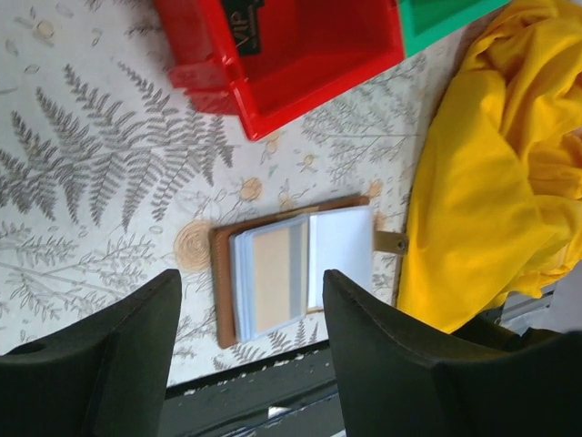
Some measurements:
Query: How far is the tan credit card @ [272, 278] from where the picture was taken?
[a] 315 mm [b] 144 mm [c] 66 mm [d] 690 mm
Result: a
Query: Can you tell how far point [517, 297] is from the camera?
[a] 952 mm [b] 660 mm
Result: b
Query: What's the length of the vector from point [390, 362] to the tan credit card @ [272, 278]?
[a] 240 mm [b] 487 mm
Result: a
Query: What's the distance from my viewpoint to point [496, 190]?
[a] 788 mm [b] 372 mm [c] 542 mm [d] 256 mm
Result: b
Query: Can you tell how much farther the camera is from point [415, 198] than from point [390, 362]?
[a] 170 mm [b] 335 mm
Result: b
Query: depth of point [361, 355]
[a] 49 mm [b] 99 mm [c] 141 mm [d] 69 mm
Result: b
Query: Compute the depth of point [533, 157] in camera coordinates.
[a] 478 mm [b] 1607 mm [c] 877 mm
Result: a
